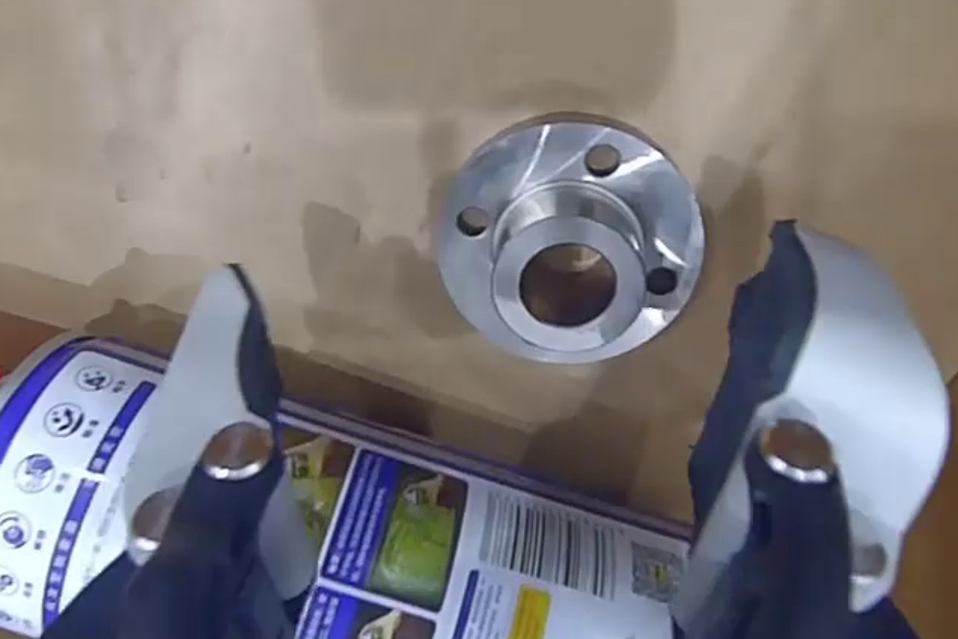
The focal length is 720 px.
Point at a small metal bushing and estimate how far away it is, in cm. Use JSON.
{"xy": [567, 243], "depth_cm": 14.6}
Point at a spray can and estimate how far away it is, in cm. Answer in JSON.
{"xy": [481, 602], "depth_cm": 13.6}
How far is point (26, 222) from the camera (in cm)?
16.6
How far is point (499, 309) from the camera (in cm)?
15.3
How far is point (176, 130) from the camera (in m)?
0.153
